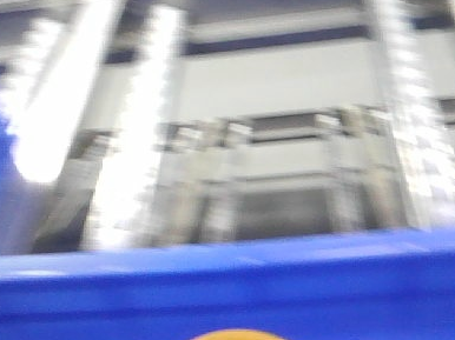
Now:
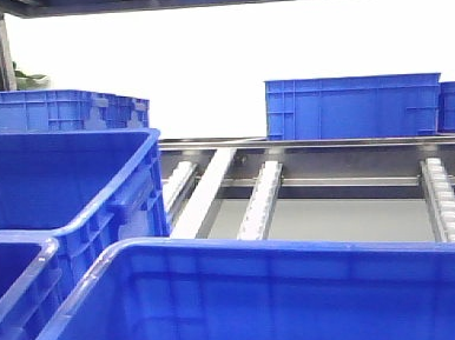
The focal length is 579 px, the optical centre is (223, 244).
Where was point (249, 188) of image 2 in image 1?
[145, 51]
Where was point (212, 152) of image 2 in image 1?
[85, 6]
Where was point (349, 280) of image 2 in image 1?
[259, 305]
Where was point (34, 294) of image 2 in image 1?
out of view
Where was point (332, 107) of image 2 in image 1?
out of view
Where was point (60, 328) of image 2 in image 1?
out of view
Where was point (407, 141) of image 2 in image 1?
out of view
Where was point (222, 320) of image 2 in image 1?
out of view
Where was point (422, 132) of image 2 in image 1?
out of view
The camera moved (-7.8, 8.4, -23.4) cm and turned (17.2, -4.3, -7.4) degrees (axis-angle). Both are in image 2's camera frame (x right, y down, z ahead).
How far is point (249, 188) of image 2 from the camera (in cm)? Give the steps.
Same point in image 1: (145, 51)
Lens distortion: small
With the camera's turn undone = (145, 51) rotated by (-17.2, 4.3, 7.4) degrees = (205, 227)
Shift in x = 205 - 249 = -44 px
Pixels from centre = 205 - 223 = -18 px
Depth = (focal length * move right - pixels from centre * move ahead) / shift = (579 * (-7.8) - (-18) * (-23.4)) / (-44) = (-4516.2 - 421.2) / (-44) = -4937.4 / (-44) = 112.2 cm
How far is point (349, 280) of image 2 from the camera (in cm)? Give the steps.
Same point in image 1: (259, 305)
Lens distortion: small
With the camera's turn undone = (259, 305) rotated by (-17.2, 4.3, 7.4) degrees = (287, 501)
Shift in y = 501 - 280 = 221 px
Pixels from centre = 501 - 244 = 257 px
Depth = (focal length * move down - pixels from centre * move ahead) / shift = (579 * 8.4 - 257 * (-23.4)) / 221 = (4863.6 - (-6013.8)) / 221 = 10877.4 / 221 = 49.2 cm
